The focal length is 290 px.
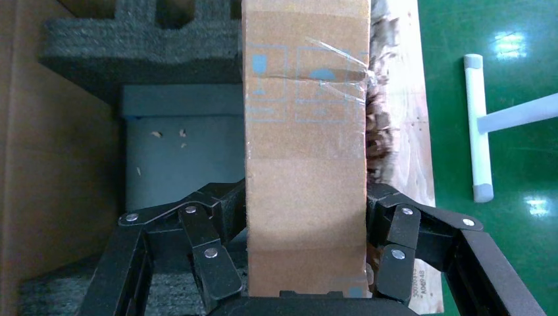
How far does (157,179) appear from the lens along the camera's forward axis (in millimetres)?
366

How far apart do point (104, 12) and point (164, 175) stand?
207 millimetres

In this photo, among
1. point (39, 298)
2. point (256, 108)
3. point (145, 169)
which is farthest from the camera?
point (145, 169)

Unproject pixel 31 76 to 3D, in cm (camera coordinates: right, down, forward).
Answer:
(-24.9, -8.5, 28.4)

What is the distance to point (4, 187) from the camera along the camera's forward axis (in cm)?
25.1

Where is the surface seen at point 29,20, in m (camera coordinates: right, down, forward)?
(-0.251, -0.140, 0.284)

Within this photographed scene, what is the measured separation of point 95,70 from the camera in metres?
0.308

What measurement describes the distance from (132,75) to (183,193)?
15.2cm

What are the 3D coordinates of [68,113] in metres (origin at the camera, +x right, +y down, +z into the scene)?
(-0.245, -0.055, 0.327)

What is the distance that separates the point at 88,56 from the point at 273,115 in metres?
0.264

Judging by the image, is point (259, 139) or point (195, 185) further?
point (195, 185)

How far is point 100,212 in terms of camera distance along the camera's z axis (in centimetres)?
36.4

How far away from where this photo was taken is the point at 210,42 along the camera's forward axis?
287 millimetres

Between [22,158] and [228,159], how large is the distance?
20.5cm

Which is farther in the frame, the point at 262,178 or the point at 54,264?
the point at 54,264

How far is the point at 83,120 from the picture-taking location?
0.347 m

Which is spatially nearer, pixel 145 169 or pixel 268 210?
pixel 268 210

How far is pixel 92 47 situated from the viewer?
281mm

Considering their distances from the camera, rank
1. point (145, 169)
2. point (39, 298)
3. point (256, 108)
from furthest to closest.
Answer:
1. point (145, 169)
2. point (39, 298)
3. point (256, 108)

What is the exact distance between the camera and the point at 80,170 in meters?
0.341

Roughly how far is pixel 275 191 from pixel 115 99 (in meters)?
0.343

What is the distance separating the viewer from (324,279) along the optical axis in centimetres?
12.2

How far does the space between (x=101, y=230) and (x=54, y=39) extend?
22.6 centimetres
